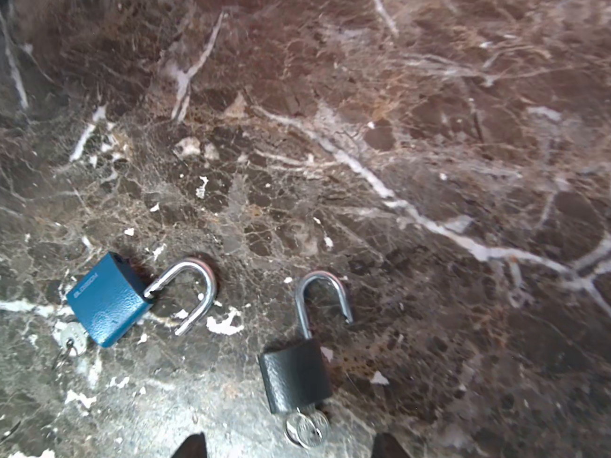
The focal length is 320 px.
After rotating the image 360 degrees, is the key at pixel 306,430 on the right or left of the blue padlock at pixel 109,298?
=> right
Turned a quarter turn counterclockwise, would the blue padlock at pixel 109,298 sit above the key at pixel 306,430 in the picture?
=> no
If the items were listed from top to bottom as they appear in the image, would the blue padlock at pixel 109,298 come before the black padlock at pixel 295,376?
=> yes
